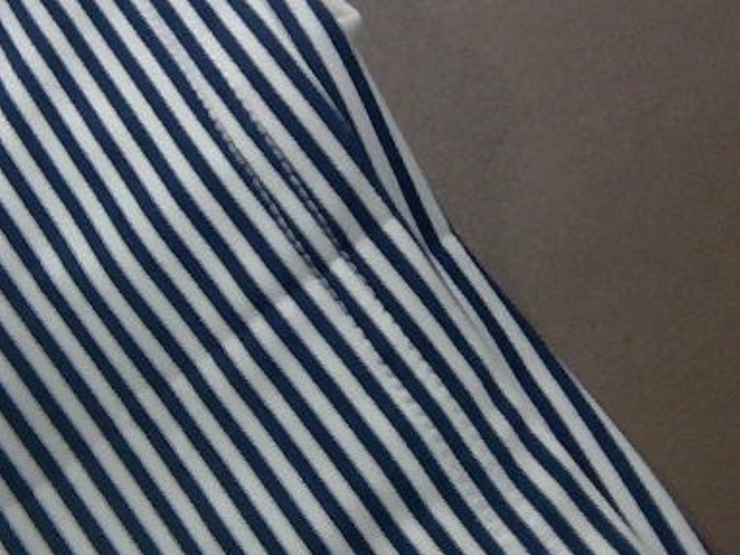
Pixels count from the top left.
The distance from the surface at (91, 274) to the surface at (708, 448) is 121 millimetres.
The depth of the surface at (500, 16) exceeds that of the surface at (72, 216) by 29 millimetres.
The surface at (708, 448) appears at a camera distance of 173 millimetres.
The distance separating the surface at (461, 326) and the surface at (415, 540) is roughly 40 millimetres.
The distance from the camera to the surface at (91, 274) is 168 millimetres.
